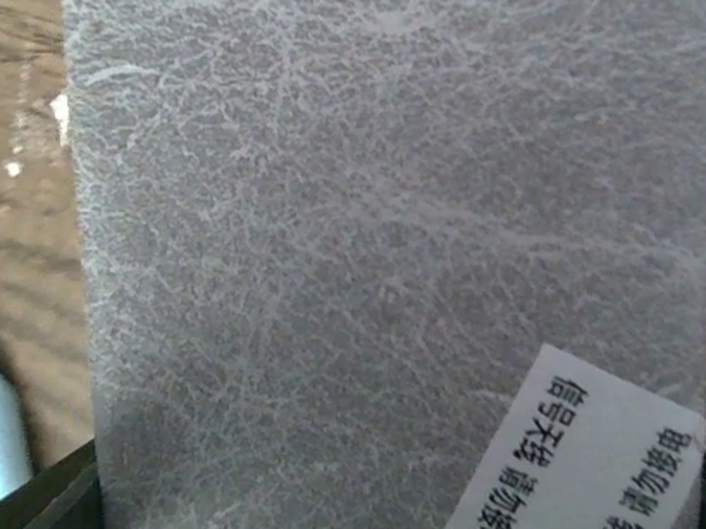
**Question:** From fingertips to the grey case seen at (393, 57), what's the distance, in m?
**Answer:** The grey case seen at (393, 57) is 0.059 meters away.

